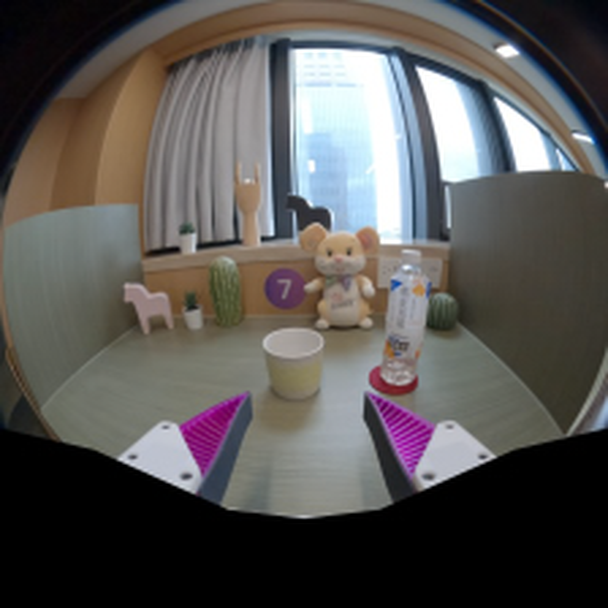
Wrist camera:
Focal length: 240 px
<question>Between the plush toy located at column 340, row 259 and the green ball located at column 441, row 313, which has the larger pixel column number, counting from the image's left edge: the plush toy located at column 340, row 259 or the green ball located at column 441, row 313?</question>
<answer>the green ball</answer>
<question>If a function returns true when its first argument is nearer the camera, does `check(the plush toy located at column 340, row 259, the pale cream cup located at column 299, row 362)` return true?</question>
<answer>no</answer>
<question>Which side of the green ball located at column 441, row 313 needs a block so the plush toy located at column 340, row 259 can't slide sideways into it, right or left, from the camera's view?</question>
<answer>left</answer>
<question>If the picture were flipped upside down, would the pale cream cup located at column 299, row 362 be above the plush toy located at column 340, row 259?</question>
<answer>yes</answer>
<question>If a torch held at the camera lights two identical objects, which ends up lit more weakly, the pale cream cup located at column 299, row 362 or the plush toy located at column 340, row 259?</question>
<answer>the plush toy</answer>
